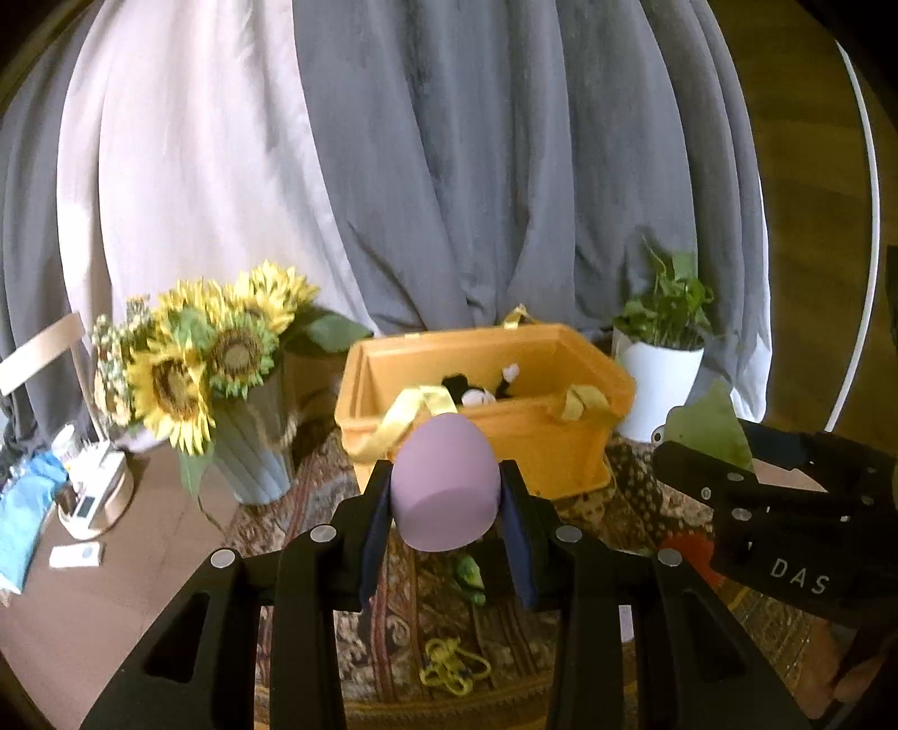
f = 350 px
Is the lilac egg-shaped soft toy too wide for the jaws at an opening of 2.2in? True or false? False.
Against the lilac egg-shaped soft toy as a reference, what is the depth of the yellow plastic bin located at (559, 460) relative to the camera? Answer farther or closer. farther
